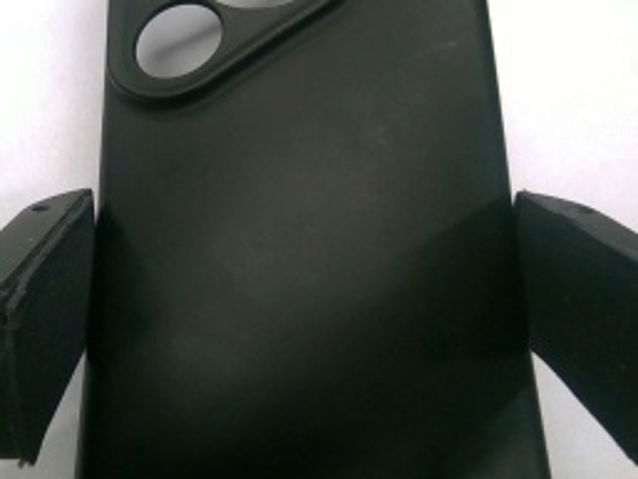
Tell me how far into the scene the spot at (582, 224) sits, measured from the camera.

approx. 8.2 centimeters

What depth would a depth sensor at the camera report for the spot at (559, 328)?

approx. 8.6 centimeters

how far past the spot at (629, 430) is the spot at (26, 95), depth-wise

approx. 4.1 centimeters

